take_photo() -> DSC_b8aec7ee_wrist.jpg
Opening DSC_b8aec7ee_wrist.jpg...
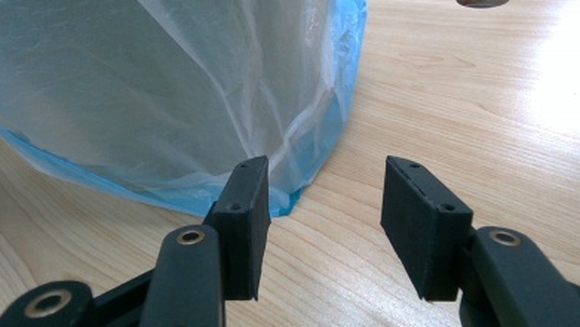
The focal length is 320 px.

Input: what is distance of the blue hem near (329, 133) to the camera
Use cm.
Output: 20.8 centimetres.
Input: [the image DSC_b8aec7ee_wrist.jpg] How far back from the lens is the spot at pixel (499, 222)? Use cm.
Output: 15.7 centimetres.
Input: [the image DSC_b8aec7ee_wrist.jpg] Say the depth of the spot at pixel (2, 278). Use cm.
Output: 19.0 centimetres.
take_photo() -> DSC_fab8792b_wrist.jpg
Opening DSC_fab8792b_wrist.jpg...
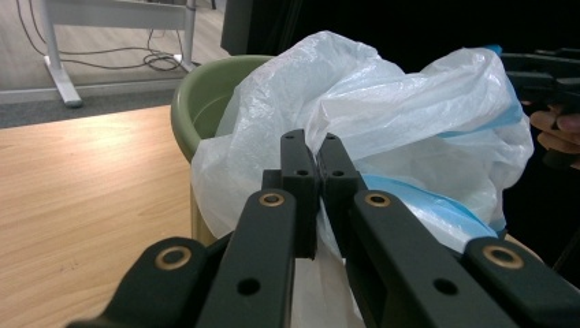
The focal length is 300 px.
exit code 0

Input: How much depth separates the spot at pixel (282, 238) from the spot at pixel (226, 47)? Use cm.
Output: 204.8 centimetres.
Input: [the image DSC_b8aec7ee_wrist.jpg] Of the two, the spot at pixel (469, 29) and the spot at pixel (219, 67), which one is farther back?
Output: The spot at pixel (469, 29).
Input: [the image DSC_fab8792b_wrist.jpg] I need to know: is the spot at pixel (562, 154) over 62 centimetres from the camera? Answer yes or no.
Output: No.
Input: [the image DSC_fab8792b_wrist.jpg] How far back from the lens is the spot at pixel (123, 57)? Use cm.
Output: 189.4 centimetres.
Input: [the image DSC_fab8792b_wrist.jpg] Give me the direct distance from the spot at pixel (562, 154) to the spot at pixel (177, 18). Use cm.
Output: 200.0 centimetres.
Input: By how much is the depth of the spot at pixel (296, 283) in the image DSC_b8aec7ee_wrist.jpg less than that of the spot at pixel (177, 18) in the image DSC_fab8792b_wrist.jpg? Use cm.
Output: 165.4 centimetres.
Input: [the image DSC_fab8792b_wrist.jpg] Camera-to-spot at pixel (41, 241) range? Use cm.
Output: 28.4 centimetres.
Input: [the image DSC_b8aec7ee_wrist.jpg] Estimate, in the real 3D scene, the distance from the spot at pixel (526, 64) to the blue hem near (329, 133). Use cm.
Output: 16.6 centimetres.
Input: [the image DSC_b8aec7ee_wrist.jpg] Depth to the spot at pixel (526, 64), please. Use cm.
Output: 23.8 centimetres.
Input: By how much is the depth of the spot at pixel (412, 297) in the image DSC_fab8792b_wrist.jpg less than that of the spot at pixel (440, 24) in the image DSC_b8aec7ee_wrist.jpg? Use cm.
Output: 25.5 centimetres.
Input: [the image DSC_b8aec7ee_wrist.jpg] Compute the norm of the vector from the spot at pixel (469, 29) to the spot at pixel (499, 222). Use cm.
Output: 21.0 centimetres.
